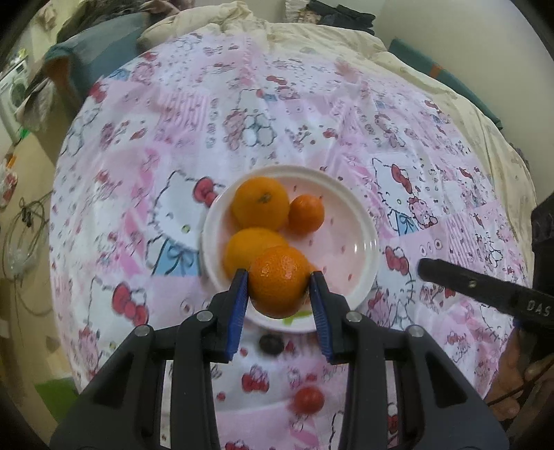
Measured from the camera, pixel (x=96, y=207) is 0.184 meters away.
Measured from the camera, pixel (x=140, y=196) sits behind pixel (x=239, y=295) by 0.114 meters.
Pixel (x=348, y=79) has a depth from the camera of 0.464 meters.
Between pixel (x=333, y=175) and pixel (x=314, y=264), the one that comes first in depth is pixel (x=314, y=264).
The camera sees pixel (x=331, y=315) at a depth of 0.080 meters.
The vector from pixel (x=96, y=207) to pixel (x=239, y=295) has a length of 0.222 meters.
